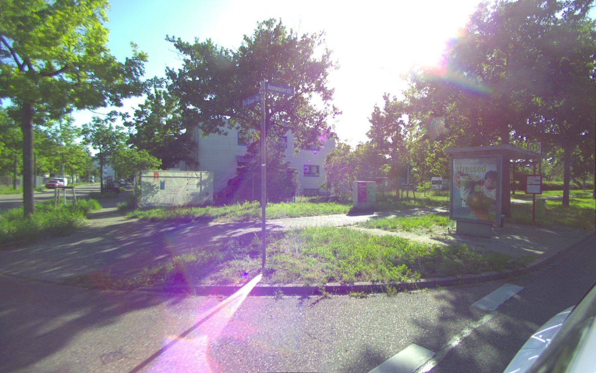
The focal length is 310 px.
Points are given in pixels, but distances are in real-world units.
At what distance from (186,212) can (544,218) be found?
13.4 meters

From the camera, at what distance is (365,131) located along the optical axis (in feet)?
103

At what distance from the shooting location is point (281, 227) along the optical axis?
8877mm

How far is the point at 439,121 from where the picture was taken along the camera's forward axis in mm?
15846

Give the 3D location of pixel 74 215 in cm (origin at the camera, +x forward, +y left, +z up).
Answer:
(1036, 737, -104)

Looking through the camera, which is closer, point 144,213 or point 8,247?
point 8,247

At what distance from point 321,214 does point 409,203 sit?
26.5 ft

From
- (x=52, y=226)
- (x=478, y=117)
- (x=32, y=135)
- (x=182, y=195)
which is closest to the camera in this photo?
(x=52, y=226)

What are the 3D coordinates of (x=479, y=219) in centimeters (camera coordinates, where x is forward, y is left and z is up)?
(870, -522, -99)

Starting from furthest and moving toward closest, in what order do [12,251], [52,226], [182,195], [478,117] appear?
[182,195] → [478,117] → [52,226] → [12,251]

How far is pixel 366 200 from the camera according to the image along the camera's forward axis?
15.7 m

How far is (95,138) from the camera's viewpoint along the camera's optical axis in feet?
92.5

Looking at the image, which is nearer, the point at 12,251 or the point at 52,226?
the point at 12,251

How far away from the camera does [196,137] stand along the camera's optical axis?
28475 millimetres

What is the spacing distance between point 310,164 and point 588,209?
22.2m

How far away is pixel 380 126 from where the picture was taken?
94.0 ft

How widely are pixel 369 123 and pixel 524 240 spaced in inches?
937

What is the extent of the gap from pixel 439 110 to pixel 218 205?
412 inches

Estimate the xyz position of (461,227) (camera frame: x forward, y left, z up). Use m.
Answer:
(9.11, -4.94, -1.27)

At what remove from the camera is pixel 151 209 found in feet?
39.5

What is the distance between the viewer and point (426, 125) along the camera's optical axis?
1543 cm

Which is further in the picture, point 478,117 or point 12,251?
point 478,117

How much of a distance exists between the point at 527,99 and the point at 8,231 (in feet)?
58.1
